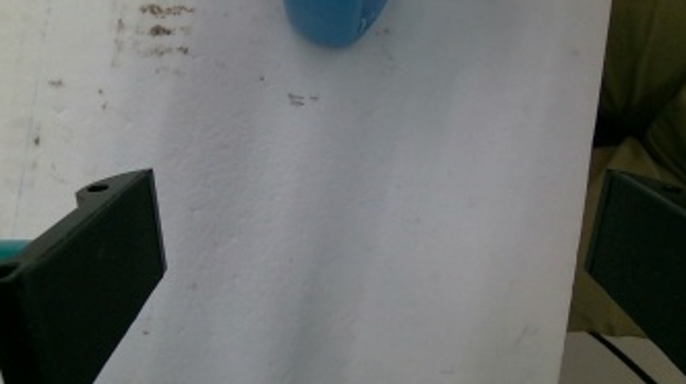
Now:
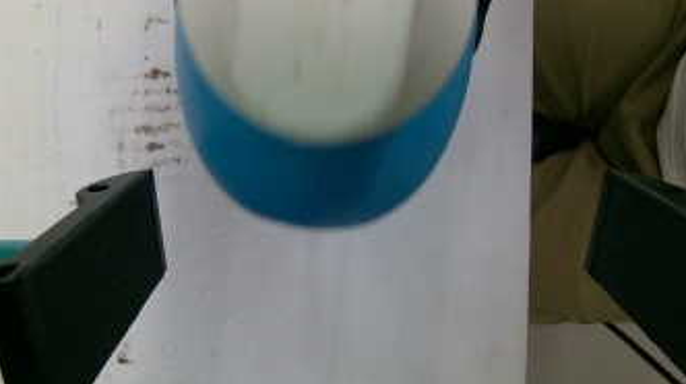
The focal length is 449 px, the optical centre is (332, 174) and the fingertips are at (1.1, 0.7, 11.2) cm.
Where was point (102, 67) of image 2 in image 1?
out of view
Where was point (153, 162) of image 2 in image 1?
[157, 48]
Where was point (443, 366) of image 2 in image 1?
[465, 339]
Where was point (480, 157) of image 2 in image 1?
[539, 98]
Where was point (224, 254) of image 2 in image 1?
[225, 168]
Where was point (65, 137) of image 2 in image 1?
[56, 5]
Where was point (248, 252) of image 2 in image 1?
[253, 172]
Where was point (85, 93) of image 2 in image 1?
out of view
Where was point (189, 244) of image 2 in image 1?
[184, 150]
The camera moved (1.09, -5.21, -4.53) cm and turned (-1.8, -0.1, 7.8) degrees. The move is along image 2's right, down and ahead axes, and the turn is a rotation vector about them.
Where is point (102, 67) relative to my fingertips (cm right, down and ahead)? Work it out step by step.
Same point in image 1: out of view, so can't triangulate
Depth ≈ 27.6 cm
Right of the camera ≈ -14.3 cm
Down from the camera ≈ -6.6 cm
From the fingertips = (right, down, depth) − fingertips = (-14.3, -6.6, 27.6) − (1.1, 0.7, 11.2) = (-15.4, -7.3, 16.4) cm
Between the fingers? no
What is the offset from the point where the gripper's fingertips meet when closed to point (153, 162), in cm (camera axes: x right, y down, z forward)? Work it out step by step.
Same point in image 1: (157, 48)
Lens distortion: small
Corrected for the turn = (157, 48) rotated by (1.8, 0.1, -7.8) degrees = (140, 58)
Disparity in y = 58 − 162 = -104 px
Pixels from centre = 58 − 174 = -116 px
Depth = (focal length × move down − pixels from centre × move ahead) ÷ disparity = (449 × (-5.21) − (-116) × (-4.53)) ÷ (-104) = (-2339.29 − 525.48) ÷ (-104) = -2864.77 ÷ (-104) = 27.5 cm
Right of the camera = (x − centre x) × depth ÷ focal length = (153 − 332) × 27.5 ÷ 449 = -11.0 cm
Down from the camera = (y − centre y) × depth ÷ focal length = (162 − 174) × 27.5 ÷ 449 = -0.7 cm
From the fingertips = (right, down, depth) − fingertips = (-11.0, -0.7, 27.5) − (1.1, 0.7, 11.2) = (-12.1, -1.4, 16.3) cm
Between the fingers? no
